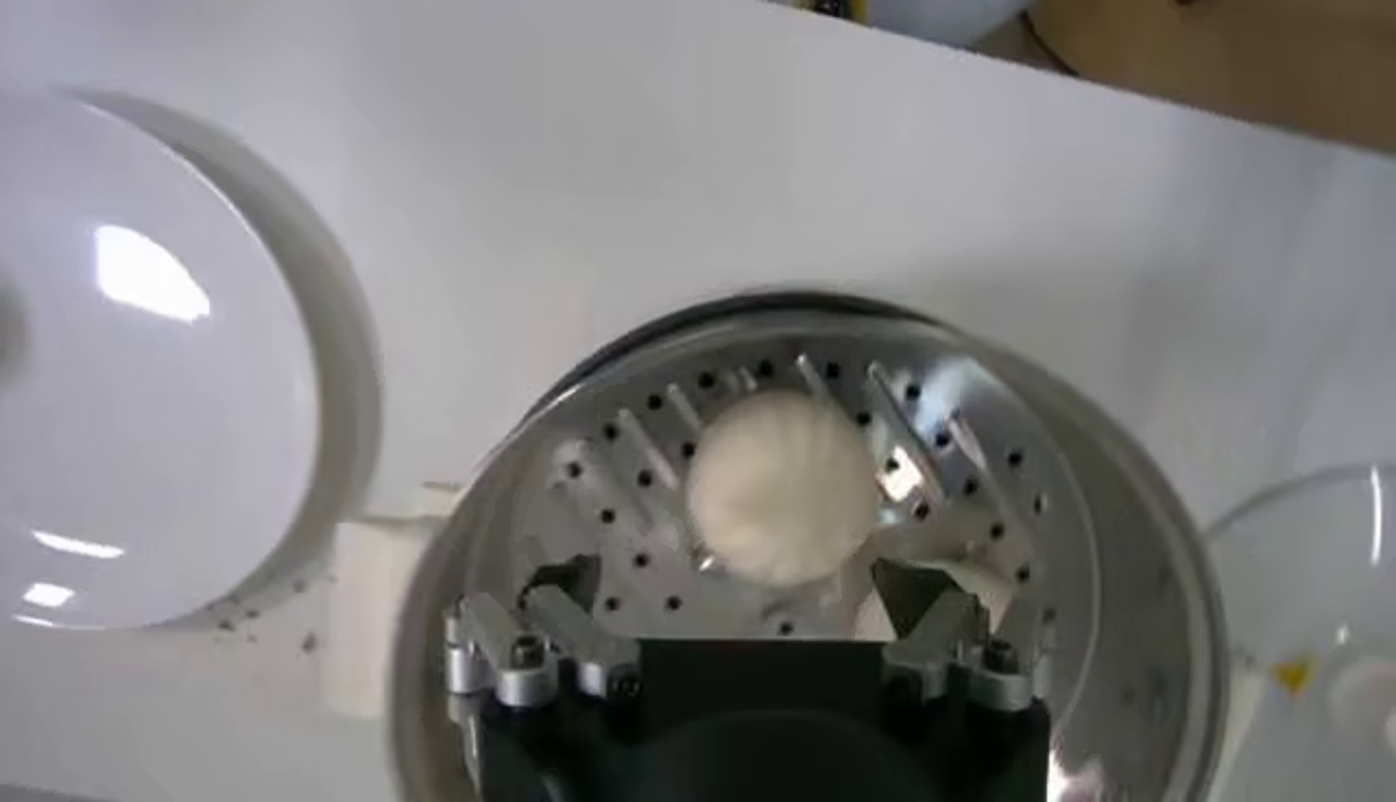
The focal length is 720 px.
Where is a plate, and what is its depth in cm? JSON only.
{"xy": [158, 358], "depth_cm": 43.1}
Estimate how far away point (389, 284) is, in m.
0.43
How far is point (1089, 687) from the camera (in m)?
0.32
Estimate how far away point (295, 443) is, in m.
0.43
